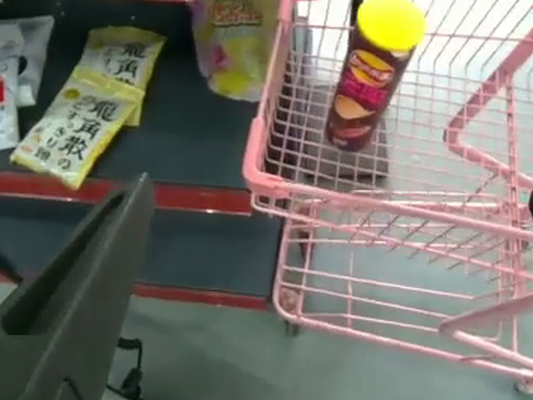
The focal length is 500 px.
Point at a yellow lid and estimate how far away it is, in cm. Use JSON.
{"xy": [391, 24], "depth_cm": 49.1}
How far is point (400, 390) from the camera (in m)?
1.142
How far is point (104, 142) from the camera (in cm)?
76.2
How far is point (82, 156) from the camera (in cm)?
75.1
